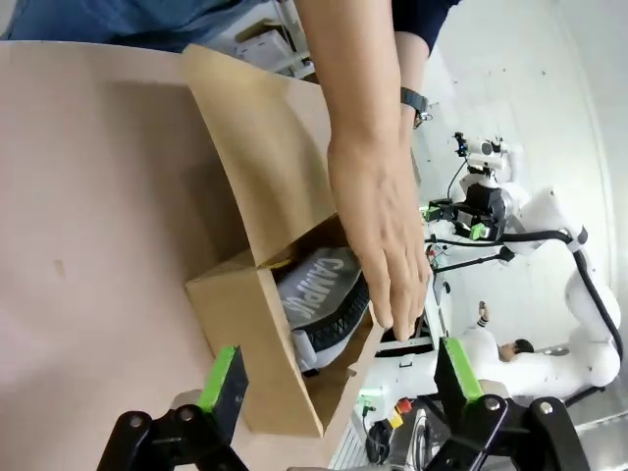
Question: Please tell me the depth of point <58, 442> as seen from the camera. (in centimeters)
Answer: I'd say 16.6 cm.

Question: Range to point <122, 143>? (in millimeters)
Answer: Point <122, 143> sits about 277 mm away.

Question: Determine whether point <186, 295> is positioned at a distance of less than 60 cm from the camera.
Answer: Yes

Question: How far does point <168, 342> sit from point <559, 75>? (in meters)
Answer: It's about 3.389 m.

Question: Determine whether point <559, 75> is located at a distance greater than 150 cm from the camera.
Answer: Yes

